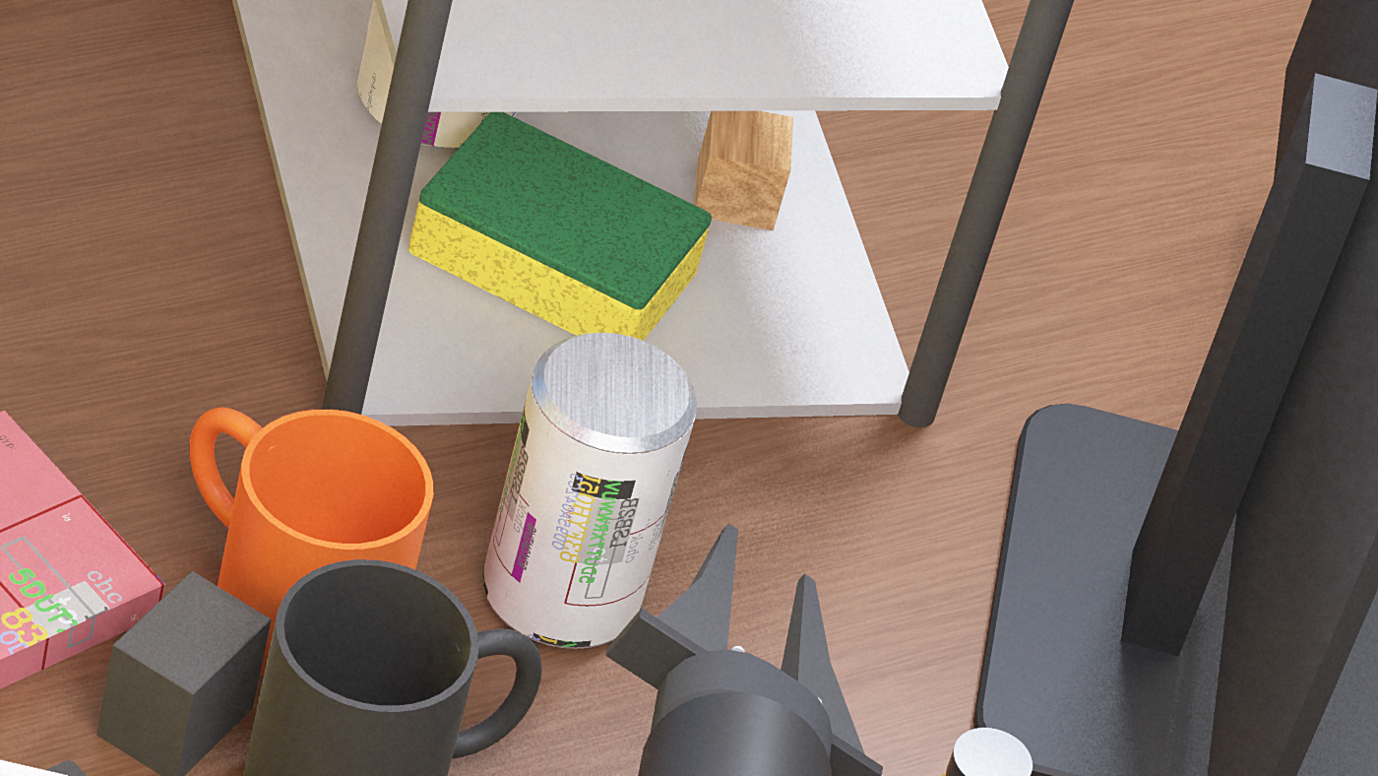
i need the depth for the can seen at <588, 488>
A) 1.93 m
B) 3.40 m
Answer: A
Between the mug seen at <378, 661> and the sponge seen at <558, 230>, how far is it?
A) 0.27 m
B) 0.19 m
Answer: A
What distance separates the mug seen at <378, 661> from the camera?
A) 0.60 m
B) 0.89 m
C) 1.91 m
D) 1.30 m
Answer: C
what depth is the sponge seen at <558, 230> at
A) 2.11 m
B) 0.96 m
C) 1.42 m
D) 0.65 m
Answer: A
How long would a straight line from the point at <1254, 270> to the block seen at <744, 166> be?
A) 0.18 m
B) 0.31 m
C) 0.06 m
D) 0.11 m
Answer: B
